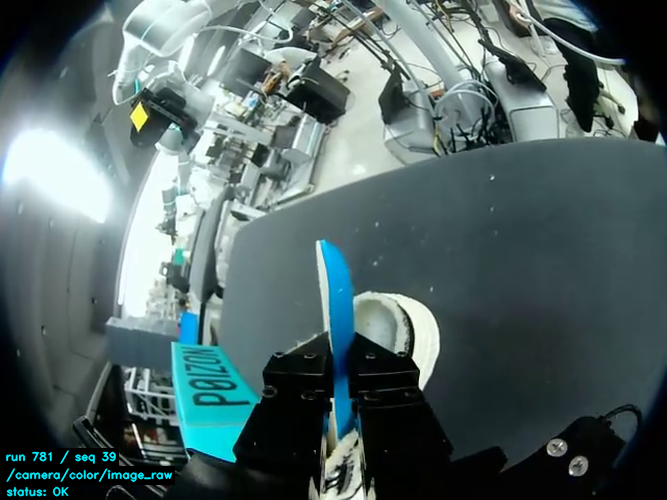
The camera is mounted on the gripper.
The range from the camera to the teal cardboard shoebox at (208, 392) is 29.0 cm.
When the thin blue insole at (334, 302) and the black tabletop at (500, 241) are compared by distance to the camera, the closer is the thin blue insole.
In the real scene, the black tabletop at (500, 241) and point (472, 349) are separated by 8.3 cm, point to point.
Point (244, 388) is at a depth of 35.4 cm.
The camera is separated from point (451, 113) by 71.0 cm.
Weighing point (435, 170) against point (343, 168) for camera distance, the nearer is point (435, 170).
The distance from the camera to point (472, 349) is 13.0 cm.
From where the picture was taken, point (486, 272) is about 13.8 cm away.
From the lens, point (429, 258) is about 17.6 cm away.
